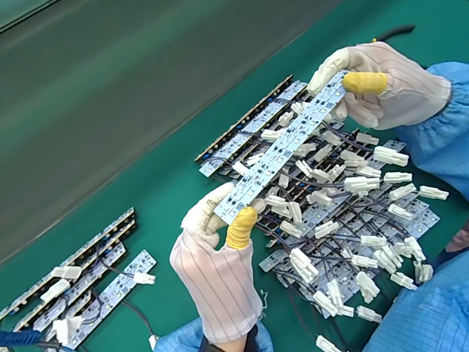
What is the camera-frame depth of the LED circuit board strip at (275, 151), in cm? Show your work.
Opposite edges: (346, 72), (218, 216)
Actual span across the line of sight ≈ 17.9 cm
Span in the image = √((346 − 218)² + (216 − 72)²) = 193 px
Focal length ≈ 270 px
Depth = focal length × actual span ÷ span in the image = 270 × 17.9 ÷ 193 = 25.0 cm
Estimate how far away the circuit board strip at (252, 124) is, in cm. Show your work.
Opposite edges: (202, 174), (300, 81)
Actual span across the line of sight ≈ 18.5 cm
Span in the image = √((300 − 202)² + (174 − 81)²) = 135 px
Depth = focal length × actual span ÷ span in the image = 270 × 18.5 ÷ 135 = 37.0 cm
